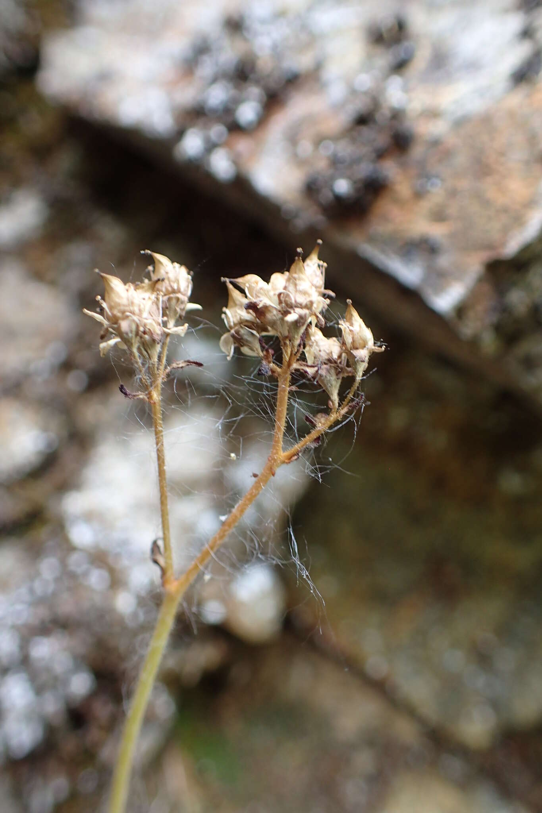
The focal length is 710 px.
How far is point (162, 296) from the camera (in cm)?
7.0
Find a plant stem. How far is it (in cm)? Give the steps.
Location: (162, 480)
Endpoints: (157, 378), (168, 581)
Span in pixels = √((168 − 157)² + (581 − 378)²) = 203 px
Physical span ≈ 2.1 cm
Depth = focal length × physical span / span in pixels = 710 × 2.1 / 203 = 7.3 cm
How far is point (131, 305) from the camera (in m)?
0.068
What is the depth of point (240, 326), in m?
0.069
